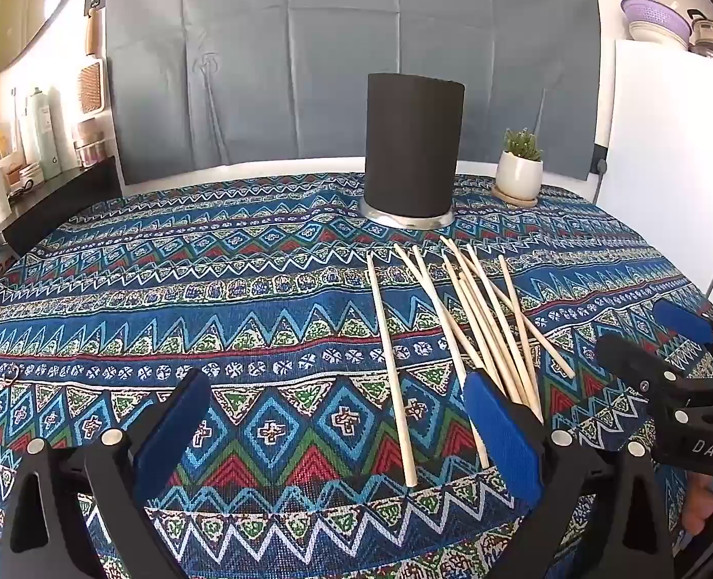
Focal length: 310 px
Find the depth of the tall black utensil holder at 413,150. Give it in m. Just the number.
0.287
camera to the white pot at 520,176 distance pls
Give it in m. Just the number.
0.413
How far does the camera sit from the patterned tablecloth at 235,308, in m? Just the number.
0.212
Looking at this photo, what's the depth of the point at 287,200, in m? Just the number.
0.382
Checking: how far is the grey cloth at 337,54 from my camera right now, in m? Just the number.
0.450
